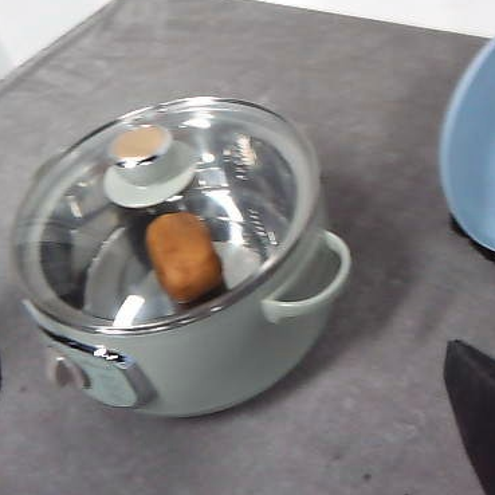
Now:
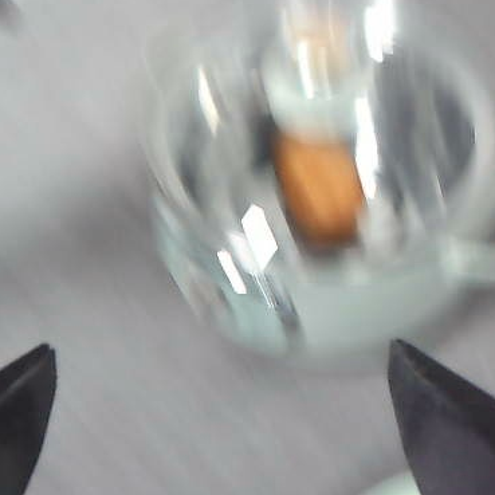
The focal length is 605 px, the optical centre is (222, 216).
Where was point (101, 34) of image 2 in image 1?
[18, 147]
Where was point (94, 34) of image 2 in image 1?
[12, 148]
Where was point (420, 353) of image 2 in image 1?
on the gripper
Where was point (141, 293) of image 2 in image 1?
[40, 383]
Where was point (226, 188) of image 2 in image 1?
[109, 274]
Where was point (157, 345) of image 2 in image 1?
[52, 432]
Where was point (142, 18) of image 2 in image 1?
[55, 128]
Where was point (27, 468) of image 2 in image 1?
on the gripper
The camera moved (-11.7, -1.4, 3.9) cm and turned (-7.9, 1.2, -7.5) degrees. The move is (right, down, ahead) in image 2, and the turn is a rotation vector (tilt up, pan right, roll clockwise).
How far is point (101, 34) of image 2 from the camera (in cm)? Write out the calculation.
In image 1: (18, 147)
Lens distortion: small
With the camera's turn undone = (18, 147) rotated by (7.9, -1.2, 7.5) degrees = (14, 32)
Disparity in x = 14 - 101 = -87 px
Pixels from centre = 14 - 222 = -208 px
Depth = (focal length * move right - pixels from centre * move ahead) / disparity = (605 * (-11.7) - (-208) * 3.9) / (-87) = (-7078.5 - (-811.2)) / (-87) = -6267.3 / (-87) = 72.0 cm
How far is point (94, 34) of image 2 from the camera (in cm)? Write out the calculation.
In image 1: (12, 148)
Lens distortion: small
With the camera's turn undone = (12, 148) rotated by (7.9, -1.2, 7.5) degrees = (8, 32)
Disparity in x = 8 - 94 = -86 px
Pixels from centre = 8 - 222 = -214 px
Depth = (focal length * move right - pixels from centre * move ahead) / disparity = (605 * (-11.7) - (-214) * 3.9) / (-86) = (-7078.5 - (-834.6)) / (-86) = -6243.9 / (-86) = 72.6 cm
